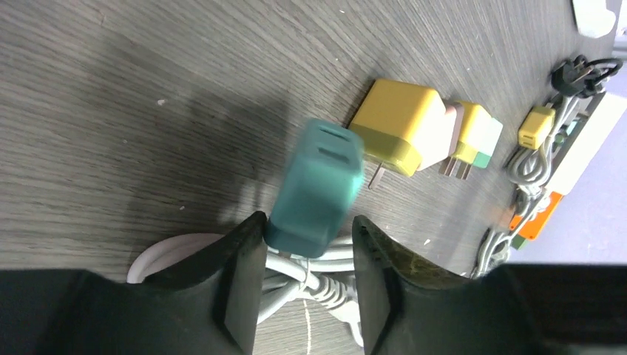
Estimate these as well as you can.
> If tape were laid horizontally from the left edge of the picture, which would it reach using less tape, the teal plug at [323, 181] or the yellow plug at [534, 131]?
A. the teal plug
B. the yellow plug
A.
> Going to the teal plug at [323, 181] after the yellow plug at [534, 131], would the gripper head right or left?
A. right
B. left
B.
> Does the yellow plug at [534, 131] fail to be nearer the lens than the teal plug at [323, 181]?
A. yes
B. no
A.
